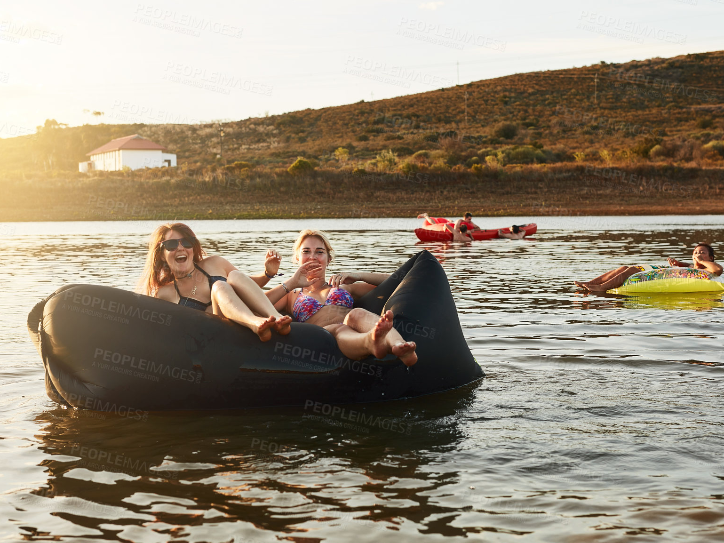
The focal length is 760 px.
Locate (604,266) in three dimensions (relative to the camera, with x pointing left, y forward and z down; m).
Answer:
(-4.70, 14.79, -0.11)

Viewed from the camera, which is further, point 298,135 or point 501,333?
point 298,135

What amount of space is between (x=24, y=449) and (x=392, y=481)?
238cm

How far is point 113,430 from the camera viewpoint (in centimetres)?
516

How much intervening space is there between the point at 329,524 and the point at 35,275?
1199cm

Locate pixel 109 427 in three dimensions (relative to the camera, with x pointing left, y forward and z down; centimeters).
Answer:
(175, 523, 108)

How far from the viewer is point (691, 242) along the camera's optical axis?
19.9 meters

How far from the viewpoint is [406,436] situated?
4898mm

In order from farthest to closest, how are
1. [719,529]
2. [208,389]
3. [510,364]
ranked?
[510,364] → [208,389] → [719,529]

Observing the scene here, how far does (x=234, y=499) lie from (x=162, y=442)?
1.17 m

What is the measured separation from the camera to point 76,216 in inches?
1416

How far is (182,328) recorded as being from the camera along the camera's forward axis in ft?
17.5

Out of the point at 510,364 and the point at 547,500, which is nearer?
the point at 547,500

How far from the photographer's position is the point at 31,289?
12029 mm

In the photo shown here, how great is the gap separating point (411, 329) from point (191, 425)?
177 cm

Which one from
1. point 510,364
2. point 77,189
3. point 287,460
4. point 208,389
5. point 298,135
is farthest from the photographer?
point 298,135

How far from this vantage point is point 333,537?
3444mm

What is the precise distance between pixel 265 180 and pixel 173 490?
38679 millimetres

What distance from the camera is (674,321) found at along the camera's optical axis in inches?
352

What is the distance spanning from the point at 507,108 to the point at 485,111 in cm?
222

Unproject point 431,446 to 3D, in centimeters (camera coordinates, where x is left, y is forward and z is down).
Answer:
(-43, 469, 108)

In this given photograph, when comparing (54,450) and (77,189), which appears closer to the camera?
(54,450)

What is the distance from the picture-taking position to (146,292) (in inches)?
232
